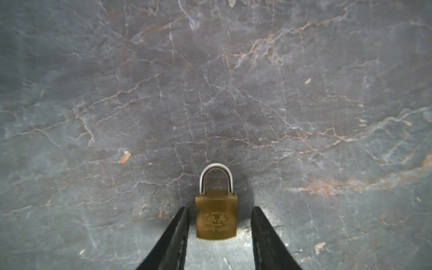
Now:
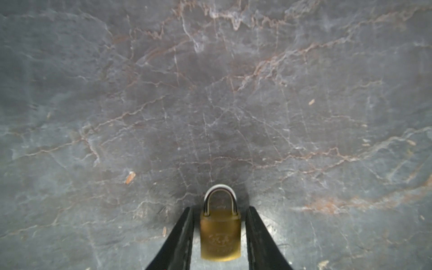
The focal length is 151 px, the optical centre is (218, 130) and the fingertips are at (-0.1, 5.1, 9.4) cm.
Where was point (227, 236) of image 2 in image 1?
[223, 215]
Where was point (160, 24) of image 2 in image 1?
[154, 0]
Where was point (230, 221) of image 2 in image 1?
[226, 200]
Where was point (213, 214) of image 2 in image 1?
[209, 194]
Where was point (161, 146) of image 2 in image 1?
[156, 125]
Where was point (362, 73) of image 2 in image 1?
[359, 52]
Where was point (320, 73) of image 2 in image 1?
[317, 51]
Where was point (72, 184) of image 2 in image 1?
[66, 164]
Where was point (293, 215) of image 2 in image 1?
[290, 196]
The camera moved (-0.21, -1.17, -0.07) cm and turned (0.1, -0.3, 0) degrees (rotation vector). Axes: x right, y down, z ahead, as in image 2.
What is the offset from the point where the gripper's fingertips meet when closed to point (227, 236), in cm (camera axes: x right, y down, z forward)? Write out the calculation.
Match in image 1: (223, 215)
Lens distortion: small
Without the rotation = (223, 215) rotated by (-0.1, 0.3, 0) degrees = (224, 215)
Shift in y = 215 - 236 = -21 px
Pixels from centre = 215 - 130 = 85 px
Depth = (focal length × move down - pixels from centre × move ahead) / shift = (151 × (-1.17) - 85 × (-0.07)) / (-21) = (-176.67 - (-5.95)) / (-21) = -170.72 / (-21) = 8.1 cm
Right of the camera ≈ 0.5 cm
Down from the camera ≈ 5.3 cm
Offset = (right, down, depth) - fingertips = (0.5, 5.3, 8.1) - (-0.1, 5.1, 9.4) = (0.6, 0.2, -1.3) cm
Between the fingers? yes
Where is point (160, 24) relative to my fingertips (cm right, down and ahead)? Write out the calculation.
Match in image 1: (154, 0)
Lens distortion: small
Without the rotation = (154, 0) rotated by (-0.1, 0.3, 0) degrees = (155, 1)
Shift in y = 1 - 24 = -23 px
Pixels from centre = 1 - 130 = -129 px
Depth = (focal length × move down - pixels from centre × move ahead) / shift = (151 × (-1.17) - (-129) × (-0.07)) / (-23) = (-176.67 - 9.03) / (-23) = -185.7 / (-23) = 8.1 cm
Right of the camera ≈ -3.2 cm
Down from the camera ≈ -5.3 cm
Offset = (right, down, depth) - fingertips = (-3.2, -5.3, 8.1) - (-0.1, 5.1, 9.4) = (-3.1, -10.4, -1.3) cm
Between the fingers? no
